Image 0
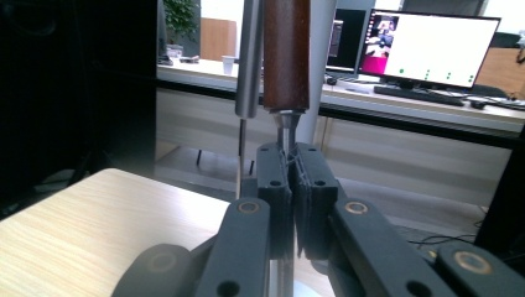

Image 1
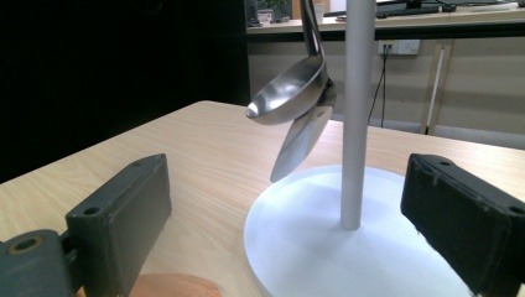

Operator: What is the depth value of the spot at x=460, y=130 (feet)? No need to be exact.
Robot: Roughly 4 ft
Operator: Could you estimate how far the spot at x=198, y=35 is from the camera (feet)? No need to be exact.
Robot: Roughly 5 ft
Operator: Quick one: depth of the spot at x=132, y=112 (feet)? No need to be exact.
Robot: Roughly 5 ft
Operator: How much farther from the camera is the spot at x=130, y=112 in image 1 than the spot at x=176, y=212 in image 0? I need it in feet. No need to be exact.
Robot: 3 ft
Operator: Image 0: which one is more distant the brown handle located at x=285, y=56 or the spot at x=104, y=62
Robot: The spot at x=104, y=62
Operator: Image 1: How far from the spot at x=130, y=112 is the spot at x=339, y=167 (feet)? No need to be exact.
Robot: Roughly 4 ft
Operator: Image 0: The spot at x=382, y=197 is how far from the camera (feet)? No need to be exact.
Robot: Roughly 6 ft
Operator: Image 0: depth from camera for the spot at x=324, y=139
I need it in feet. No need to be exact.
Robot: Roughly 5 ft
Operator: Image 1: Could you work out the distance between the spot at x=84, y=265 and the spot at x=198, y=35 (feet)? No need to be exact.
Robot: Roughly 5 ft
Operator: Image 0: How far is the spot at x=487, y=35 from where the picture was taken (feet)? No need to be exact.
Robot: Roughly 4 ft
